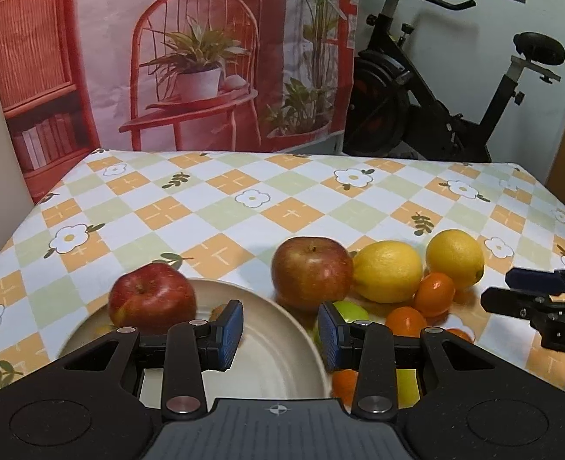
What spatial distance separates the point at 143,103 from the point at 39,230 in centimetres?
52.6

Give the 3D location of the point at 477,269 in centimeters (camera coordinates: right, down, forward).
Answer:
(17.9, 3.6, 26.0)

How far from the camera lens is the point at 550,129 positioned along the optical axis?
1012mm

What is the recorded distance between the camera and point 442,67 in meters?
1.277

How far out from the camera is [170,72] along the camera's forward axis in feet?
2.490

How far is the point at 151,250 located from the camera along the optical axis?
1.086ft

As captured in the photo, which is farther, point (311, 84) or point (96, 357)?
point (311, 84)

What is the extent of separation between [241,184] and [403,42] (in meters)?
1.155

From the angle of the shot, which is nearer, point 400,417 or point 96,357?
point 400,417

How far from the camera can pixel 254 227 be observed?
368 mm

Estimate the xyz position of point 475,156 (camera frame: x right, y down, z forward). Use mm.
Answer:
(772, -292, 1122)

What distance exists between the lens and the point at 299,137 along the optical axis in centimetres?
124.1

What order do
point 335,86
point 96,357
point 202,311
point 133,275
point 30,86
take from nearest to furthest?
point 96,357 → point 133,275 → point 202,311 → point 30,86 → point 335,86

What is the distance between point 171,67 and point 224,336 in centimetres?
84.2

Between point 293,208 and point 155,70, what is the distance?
61.1 cm

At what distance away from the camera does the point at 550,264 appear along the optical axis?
1.046 ft

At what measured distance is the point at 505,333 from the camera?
0.247m

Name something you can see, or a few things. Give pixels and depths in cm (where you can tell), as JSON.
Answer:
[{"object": "checked tablecloth", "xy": [242, 207], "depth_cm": 39.9}, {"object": "small yellowish fruit", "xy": [219, 312]}, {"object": "red apple", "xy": [151, 297], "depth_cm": 20.5}, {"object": "lemon", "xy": [388, 271], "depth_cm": 25.8}, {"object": "cream plate", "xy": [285, 377], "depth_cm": 21.8}, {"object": "green fruit", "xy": [349, 312]}]
